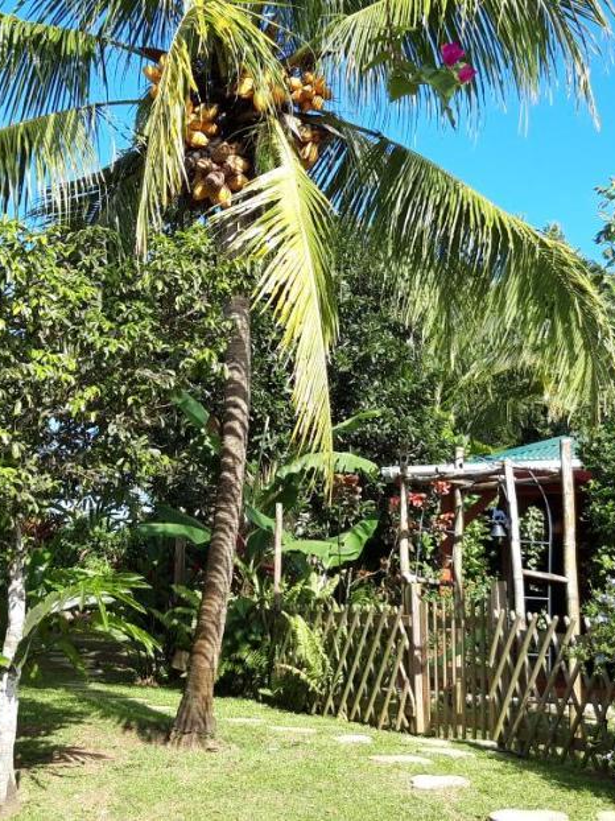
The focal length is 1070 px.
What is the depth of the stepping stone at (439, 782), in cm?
692.2
